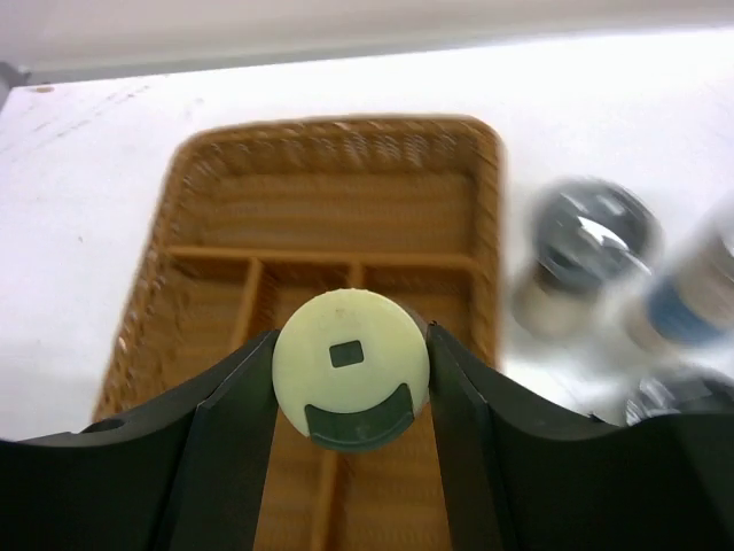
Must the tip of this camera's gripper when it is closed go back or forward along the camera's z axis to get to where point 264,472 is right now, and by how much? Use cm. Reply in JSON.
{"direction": "back", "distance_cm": 2.6}

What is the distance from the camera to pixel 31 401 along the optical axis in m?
0.42

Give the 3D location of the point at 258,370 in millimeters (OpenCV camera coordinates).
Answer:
(-29, 24, 120)

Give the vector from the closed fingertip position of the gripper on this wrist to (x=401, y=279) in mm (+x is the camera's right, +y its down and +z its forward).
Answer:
(30, -19, 202)

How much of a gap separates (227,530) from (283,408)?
41 millimetres

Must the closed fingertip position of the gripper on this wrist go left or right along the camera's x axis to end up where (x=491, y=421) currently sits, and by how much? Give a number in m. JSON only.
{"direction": "right", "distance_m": 0.025}

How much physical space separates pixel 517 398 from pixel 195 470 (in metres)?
0.06

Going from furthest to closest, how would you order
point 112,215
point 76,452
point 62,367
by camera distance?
point 112,215 > point 62,367 > point 76,452

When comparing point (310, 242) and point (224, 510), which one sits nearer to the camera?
point (224, 510)

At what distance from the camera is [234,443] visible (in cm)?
9.9

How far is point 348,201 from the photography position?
1.375 feet

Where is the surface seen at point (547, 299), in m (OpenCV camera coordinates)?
(0.116, 0.013, 0.293)

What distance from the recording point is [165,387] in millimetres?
387

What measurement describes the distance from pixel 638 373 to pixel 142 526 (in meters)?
0.35

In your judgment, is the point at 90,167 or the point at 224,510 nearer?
the point at 224,510

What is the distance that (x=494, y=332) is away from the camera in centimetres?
29.8

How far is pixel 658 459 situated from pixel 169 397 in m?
0.08

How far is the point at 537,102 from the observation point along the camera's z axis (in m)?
0.43

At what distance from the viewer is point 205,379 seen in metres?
0.10

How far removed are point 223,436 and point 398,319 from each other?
59 mm

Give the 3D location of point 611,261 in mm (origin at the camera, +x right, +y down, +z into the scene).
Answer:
(125, -10, 231)

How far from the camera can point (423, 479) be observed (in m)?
0.32

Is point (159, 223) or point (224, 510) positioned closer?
point (224, 510)

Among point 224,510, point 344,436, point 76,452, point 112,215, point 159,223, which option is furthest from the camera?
point 112,215

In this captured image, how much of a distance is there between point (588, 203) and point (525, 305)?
0.344ft

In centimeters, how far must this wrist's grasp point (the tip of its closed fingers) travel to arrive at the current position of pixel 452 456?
5.3

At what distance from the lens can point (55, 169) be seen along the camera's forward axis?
533 mm
